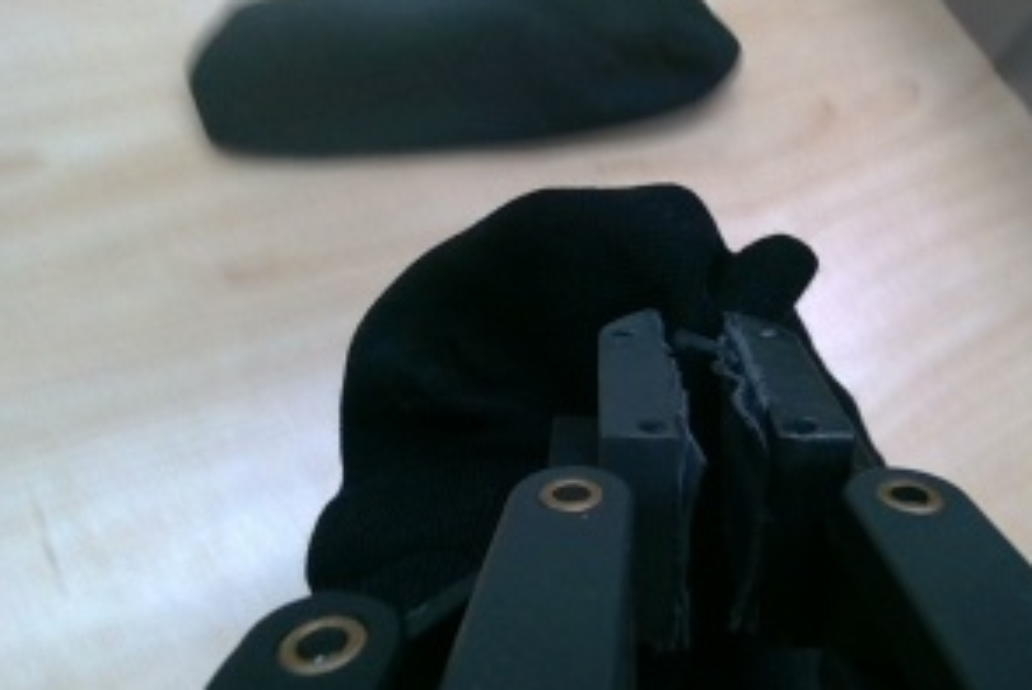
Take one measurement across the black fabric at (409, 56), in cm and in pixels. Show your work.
Physical size ≈ 17.7 cm
Opposite edges: (190, 84), (715, 18)
Apparent size = √((715 − 190)² + (84 − 18)²) = 529 px
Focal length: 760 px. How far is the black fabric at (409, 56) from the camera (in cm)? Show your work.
Depth = focal length × physical size / apparent size = 760 × 17.7 / 529 = 25.4 cm
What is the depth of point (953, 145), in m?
0.29
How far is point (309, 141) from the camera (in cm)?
23.0
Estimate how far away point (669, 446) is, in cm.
8.0
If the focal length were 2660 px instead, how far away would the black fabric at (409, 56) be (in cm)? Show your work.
Depth = focal length × physical size / apparent size = 2660 × 17.7 / 529 = 89.0 cm
